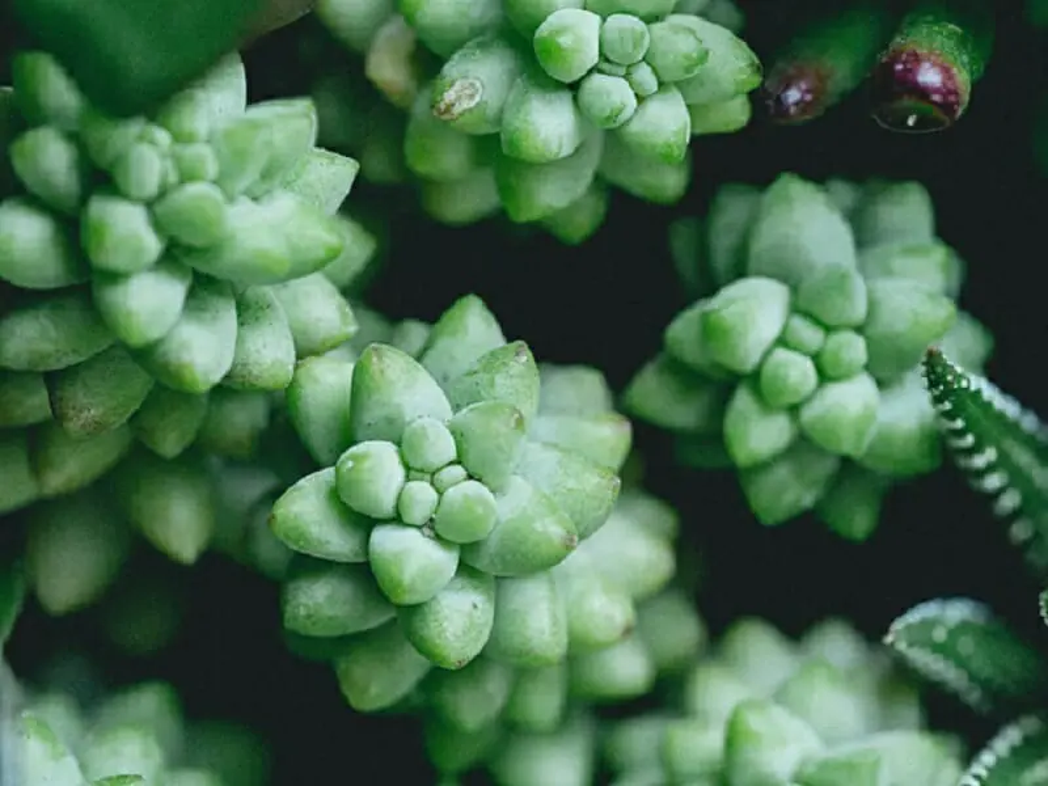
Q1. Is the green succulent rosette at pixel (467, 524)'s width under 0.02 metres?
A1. Nope.

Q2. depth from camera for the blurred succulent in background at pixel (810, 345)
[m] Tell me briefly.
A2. Looks like 0.255 metres.

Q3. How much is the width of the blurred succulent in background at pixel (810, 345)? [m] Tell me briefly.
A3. Looks like 0.036 metres.

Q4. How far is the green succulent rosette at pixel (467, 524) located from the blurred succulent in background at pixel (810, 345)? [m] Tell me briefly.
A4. approx 0.045 metres

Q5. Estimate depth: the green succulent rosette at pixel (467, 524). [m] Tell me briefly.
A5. Close to 0.232 metres.

